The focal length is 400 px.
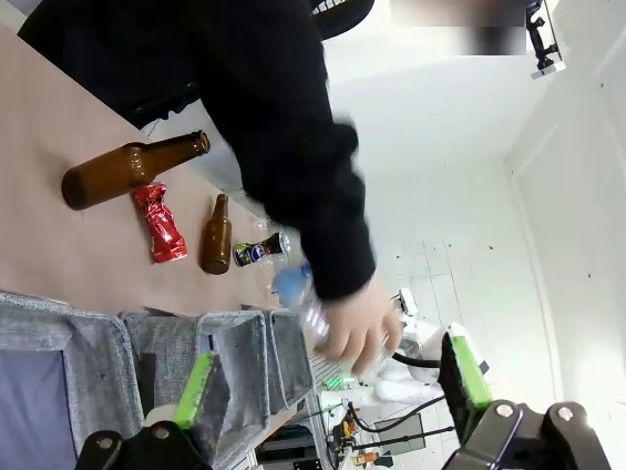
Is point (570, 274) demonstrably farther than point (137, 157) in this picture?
Yes

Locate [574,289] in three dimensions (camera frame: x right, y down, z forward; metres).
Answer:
(2.000, 0.406, 2.613)

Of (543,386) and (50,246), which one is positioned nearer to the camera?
(50,246)

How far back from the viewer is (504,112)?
2.549 meters

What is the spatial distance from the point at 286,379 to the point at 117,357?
723 millimetres

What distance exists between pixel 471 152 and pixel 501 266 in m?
1.066

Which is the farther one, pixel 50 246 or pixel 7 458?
pixel 50 246

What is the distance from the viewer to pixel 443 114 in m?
2.586

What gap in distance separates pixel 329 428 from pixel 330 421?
0.136 ft

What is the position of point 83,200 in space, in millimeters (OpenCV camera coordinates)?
(-269, -43, 420)

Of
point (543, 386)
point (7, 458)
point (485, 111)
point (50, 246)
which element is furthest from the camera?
point (543, 386)

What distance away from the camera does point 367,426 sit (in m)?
2.326

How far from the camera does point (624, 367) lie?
1965 mm

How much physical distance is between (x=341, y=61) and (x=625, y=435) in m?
3.057

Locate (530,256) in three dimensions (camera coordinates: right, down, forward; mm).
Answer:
(1972, 186, 3297)

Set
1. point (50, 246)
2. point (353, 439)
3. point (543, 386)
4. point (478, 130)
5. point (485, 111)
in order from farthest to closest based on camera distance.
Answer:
point (543, 386) → point (478, 130) → point (485, 111) → point (353, 439) → point (50, 246)

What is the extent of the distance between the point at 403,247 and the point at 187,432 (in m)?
3.669

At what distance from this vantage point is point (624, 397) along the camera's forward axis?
1.965 m

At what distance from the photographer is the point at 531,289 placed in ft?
10.756

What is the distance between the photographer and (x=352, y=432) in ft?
7.644

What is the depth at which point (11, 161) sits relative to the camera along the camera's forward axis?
0.339 meters

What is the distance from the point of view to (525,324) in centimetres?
327.0

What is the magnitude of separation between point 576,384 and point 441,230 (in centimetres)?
187.6
